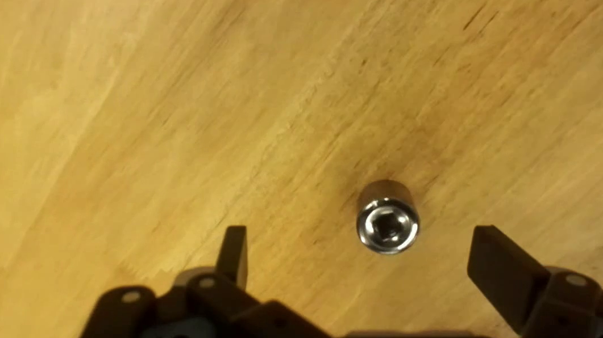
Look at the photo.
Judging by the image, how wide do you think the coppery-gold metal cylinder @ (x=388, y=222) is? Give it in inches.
around 1.1 in
